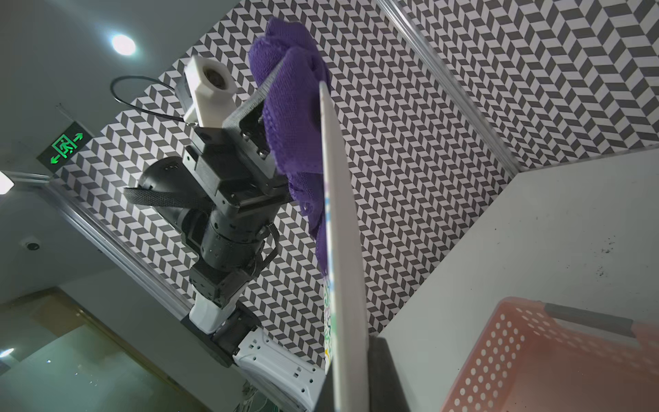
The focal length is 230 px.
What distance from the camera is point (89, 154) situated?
590mm

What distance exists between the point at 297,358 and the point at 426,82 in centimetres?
74.8

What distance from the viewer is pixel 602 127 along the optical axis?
474mm

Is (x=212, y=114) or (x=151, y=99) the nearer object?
(x=212, y=114)

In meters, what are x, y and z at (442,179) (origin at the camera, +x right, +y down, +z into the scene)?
(0.316, -0.099, 0.723)

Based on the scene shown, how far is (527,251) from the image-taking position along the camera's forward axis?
48.4 centimetres

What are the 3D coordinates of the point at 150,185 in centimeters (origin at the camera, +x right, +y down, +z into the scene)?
(-18.9, -2.6, 22.8)

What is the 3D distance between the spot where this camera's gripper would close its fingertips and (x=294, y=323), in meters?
0.66

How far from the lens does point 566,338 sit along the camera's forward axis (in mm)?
293

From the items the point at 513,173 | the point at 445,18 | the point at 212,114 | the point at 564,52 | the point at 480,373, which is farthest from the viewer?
the point at 513,173

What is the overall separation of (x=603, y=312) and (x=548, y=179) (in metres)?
0.38

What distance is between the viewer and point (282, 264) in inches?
26.59

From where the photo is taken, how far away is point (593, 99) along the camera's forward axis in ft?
1.49

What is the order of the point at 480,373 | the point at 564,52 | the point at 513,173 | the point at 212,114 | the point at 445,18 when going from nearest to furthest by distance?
the point at 212,114
the point at 480,373
the point at 564,52
the point at 445,18
the point at 513,173

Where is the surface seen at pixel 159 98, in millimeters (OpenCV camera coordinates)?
(-480, -281, 604)

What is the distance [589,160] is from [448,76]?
39.8cm

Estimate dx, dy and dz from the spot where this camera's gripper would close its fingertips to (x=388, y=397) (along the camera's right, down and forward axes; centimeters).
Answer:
(1.1, -0.7, -3.6)

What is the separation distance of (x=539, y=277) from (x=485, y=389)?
0.756 ft

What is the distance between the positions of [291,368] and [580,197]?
65.4cm

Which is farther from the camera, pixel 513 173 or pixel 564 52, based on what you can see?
pixel 513 173

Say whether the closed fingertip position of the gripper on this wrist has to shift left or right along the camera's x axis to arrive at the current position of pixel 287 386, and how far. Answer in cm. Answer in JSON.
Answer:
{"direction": "left", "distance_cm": 8.8}

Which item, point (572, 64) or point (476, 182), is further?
point (476, 182)

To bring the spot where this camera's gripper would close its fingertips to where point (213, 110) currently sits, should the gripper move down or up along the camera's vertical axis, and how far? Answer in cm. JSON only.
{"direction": "up", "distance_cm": 13.9}

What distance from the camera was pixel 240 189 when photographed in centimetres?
17.9

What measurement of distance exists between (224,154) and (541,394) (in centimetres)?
45.4

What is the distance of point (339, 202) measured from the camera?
76mm

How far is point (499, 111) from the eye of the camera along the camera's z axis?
0.64 m
